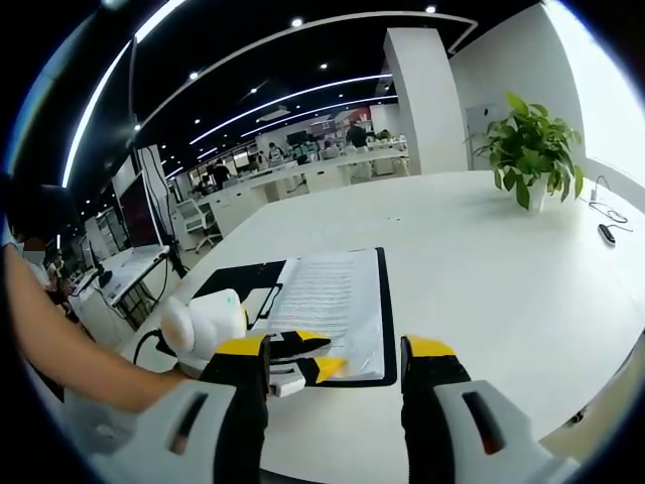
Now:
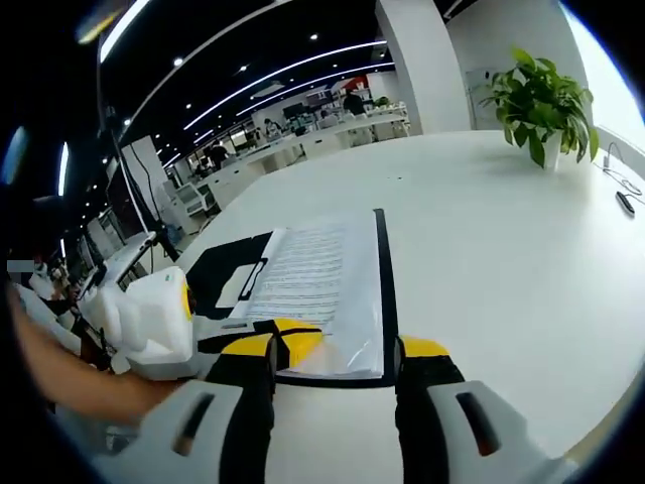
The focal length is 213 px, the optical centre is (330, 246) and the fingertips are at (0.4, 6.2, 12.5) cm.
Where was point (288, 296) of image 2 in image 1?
[305, 318]
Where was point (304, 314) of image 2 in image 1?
[320, 331]
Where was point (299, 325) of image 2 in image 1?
[319, 339]
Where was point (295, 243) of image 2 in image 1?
[308, 273]
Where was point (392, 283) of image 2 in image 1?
[391, 310]
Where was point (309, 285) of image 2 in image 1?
[323, 310]
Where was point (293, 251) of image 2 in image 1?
[307, 280]
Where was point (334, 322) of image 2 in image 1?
[345, 337]
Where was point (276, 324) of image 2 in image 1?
[299, 334]
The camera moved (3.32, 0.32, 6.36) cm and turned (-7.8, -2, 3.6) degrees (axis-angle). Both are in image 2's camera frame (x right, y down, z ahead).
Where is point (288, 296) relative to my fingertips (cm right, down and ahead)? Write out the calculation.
Same point in image 1: (305, 318)
Lens distortion: small
Corrected for the turn = (305, 318) rotated by (7.8, 2, -3.6) degrees = (317, 288)
Disparity in x = 317 - 288 = 29 px
Pixels from centre = 317 - 330 = -13 px
Depth = (focal length · move right - pixels from centre · move ahead) / disparity = (213 · 3.32 - (-13) · 6.36) / 29 = (707.16 - (-82.68)) / 29 = 789.84 / 29 = 27.2 cm
Right of the camera ≈ -5.6 cm
Down from the camera ≈ 6.6 cm
Offset = (right, down, depth) - fingertips = (-5.6, 6.6, 27.2) - (0.4, 6.2, 12.5) = (-6.0, 0.4, 14.7) cm
Would the fingertips close on that exact spot? no
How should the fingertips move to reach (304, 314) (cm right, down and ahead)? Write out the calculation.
Same point in image 1: (320, 331)
Lens distortion: small
Corrected for the turn = (320, 331) rotated by (7.8, 2, -3.6) degrees = (332, 299)
Disparity in x = 332 - 304 = 28 px
Pixels from centre = 332 - 330 = 2 px
Depth = (focal length · move right - pixels from centre · move ahead) / disparity = (213 · 3.32 - 2 · 6.36) / 28 = (707.16 - 12.72) / 28 = 694.44 / 28 = 24.8 cm
Right of the camera ≈ -3.2 cm
Down from the camera ≈ 8.2 cm
Offset = (right, down, depth) - fingertips = (-3.2, 8.2, 24.8) - (0.4, 6.2, 12.5) = (-3.6, 2.0, 12.3) cm
Would the fingertips close on that exact spot? no
